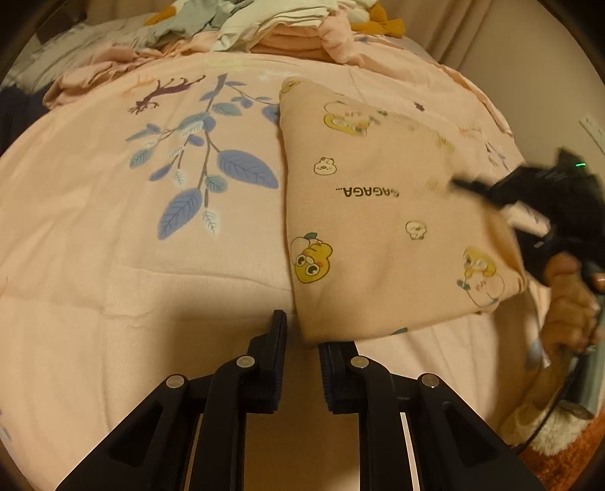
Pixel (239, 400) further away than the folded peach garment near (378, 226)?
Nope.
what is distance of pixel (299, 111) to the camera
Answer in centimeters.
17.0cm.
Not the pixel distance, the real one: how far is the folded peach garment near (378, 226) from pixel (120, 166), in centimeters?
20.8cm.
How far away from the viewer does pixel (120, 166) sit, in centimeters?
14.2cm.
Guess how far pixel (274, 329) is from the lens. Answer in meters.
0.096m.
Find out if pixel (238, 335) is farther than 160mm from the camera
Nope.
